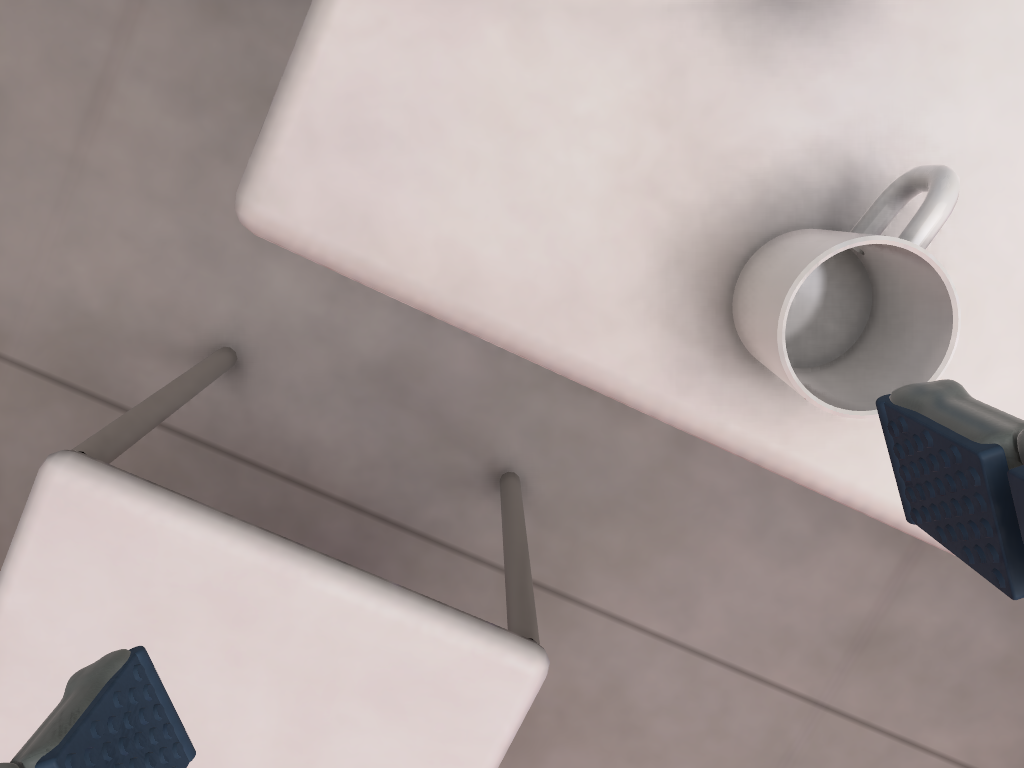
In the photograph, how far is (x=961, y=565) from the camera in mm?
1262

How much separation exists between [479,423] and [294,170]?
811 mm

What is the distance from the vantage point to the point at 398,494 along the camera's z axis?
1212mm

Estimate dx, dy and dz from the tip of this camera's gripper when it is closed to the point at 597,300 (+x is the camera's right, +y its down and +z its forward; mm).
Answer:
(37, -74, 248)

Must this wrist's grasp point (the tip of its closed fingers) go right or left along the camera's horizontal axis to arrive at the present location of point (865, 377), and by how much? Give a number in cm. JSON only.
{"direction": "right", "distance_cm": 14.7}

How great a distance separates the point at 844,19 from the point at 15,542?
680mm

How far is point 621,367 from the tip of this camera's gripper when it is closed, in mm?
264

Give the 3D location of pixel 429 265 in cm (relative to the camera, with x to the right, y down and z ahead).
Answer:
(-3.7, -5.3, 40.8)

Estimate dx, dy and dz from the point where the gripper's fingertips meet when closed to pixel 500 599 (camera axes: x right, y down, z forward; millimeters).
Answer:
(-18, 260, 1085)

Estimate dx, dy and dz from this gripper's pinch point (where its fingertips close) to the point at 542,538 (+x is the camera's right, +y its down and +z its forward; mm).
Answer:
(39, 173, 1067)

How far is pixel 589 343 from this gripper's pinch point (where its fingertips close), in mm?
260

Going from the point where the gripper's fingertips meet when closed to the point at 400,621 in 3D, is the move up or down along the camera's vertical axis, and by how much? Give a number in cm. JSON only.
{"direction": "down", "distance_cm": 15.5}

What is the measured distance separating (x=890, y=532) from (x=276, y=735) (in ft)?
2.860

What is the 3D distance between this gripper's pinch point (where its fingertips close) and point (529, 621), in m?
0.668

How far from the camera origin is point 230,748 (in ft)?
2.469

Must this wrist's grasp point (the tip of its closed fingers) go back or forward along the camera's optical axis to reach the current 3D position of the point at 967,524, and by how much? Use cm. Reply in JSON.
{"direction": "back", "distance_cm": 2.9}

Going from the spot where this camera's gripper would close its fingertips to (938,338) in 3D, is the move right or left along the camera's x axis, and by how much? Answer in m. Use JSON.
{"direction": "right", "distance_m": 0.164}

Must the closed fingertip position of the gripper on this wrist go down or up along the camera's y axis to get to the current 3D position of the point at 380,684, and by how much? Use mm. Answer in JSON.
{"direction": "down", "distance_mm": 209}

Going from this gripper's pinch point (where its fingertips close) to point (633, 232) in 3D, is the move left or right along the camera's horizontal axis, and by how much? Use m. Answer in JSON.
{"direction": "right", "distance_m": 0.052}

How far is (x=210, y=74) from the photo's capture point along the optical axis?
1084 millimetres
